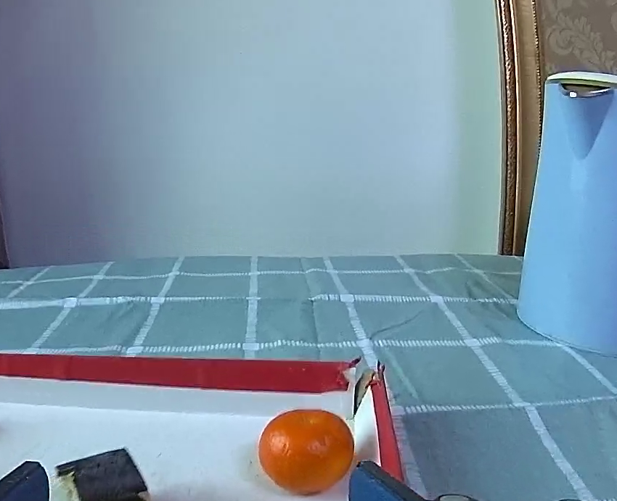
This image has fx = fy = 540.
Give the depth of the blue kettle at 594,215 relative to the camera.
[a] 41 cm [b] 59 cm
a
Compute the depth of pixel 304,121 in camera coordinates.
[a] 422 cm [b] 821 cm [c] 112 cm [d] 217 cm
c
Work out how far pixel 287,193 is from the camera's viewpoint.
[a] 606 cm [b] 349 cm [c] 116 cm [d] 201 cm
c
Let me know how far beyond pixel 332,281 pixel 307,80 sits along the viewing direction.
[a] 52 cm [b] 94 cm [c] 171 cm [d] 310 cm
a
Taking 30 cm as the threshold, is pixel 504,333 beyond it from the camera?
[a] No [b] Yes
b
How far is the blue kettle at 594,215 from pixel 304,121?
[a] 158 cm [b] 78 cm [c] 111 cm
b
Compute the depth of pixel 560,29 in camera coordinates.
[a] 88 cm [b] 55 cm
a
How far is pixel 414,159 from me, looking through this camera?
[a] 188 cm [b] 109 cm [c] 37 cm [d] 64 cm
b
